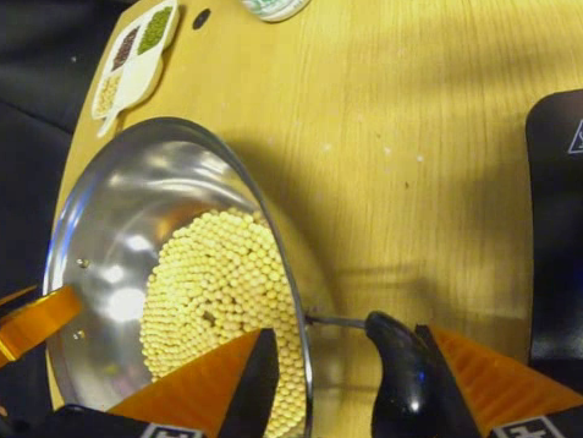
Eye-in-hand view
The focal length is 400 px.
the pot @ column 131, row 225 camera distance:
0.291 metres.
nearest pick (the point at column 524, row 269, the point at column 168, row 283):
The point at column 524, row 269.
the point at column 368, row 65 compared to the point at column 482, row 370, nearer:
The point at column 482, row 370.
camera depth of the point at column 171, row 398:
0.102 metres.
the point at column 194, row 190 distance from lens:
0.264 metres.
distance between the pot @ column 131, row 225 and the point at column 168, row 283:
0.057 metres.
